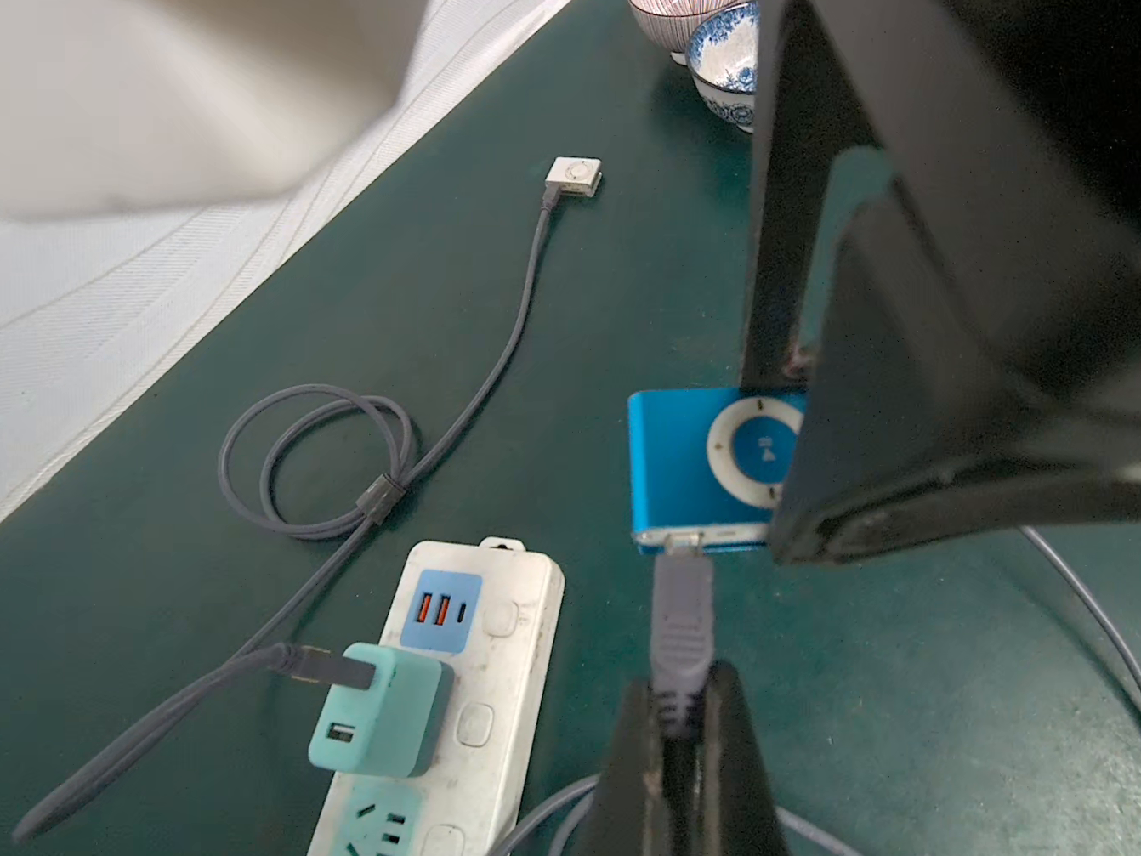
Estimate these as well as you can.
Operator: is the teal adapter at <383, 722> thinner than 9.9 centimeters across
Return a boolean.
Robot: true
